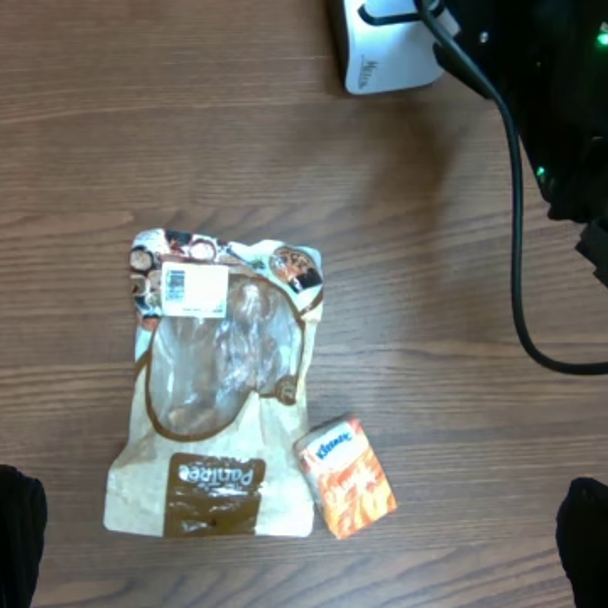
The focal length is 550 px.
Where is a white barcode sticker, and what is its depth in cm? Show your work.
Pixel: (193, 281)
Endpoints: (162, 289), (227, 289)
Size in pixels = 227 − 162 = 65 px
Physical size ≈ 4.7 cm
Distance = focal length × physical size / size in pixels = 550 × 4.7 / 65 = 39.8 cm
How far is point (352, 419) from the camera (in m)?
0.408
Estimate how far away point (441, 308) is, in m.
0.456
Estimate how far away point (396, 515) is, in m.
0.431
